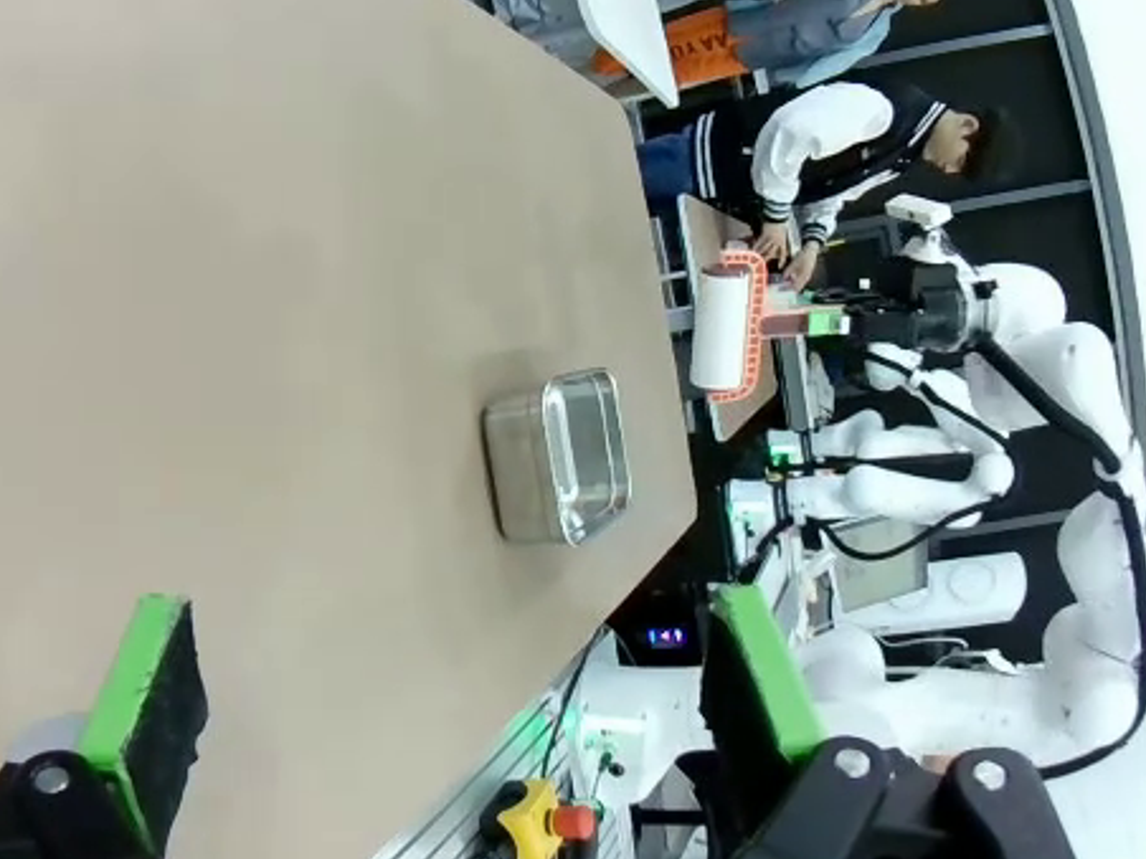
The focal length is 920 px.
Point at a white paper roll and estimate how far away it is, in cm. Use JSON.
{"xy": [723, 292], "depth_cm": 74.5}
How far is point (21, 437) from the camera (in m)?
0.323
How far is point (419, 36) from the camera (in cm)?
69.1
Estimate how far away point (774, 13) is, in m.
3.315
